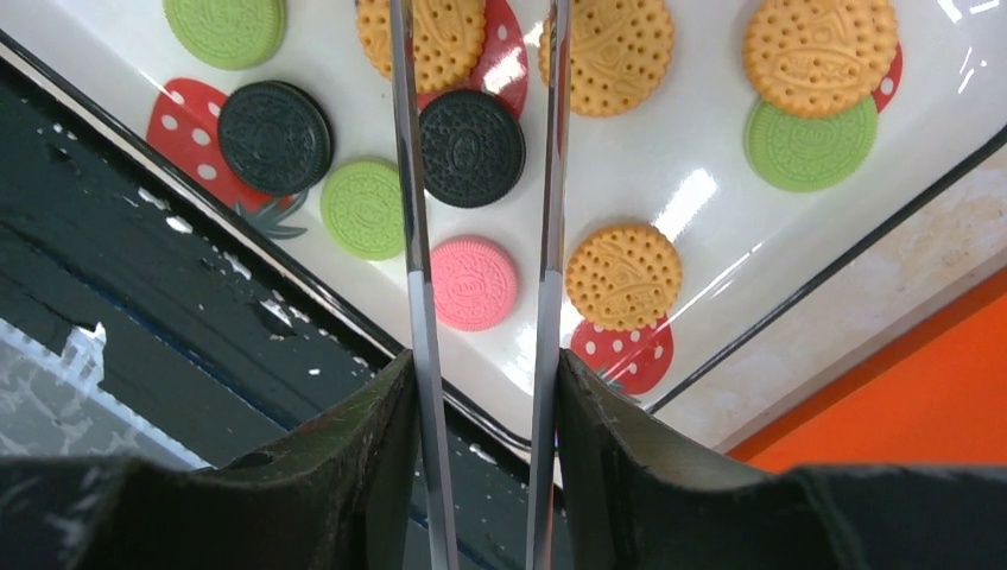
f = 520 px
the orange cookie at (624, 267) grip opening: 4.9 cm
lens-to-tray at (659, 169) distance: 20.9 cm
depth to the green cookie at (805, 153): 19.5 cm
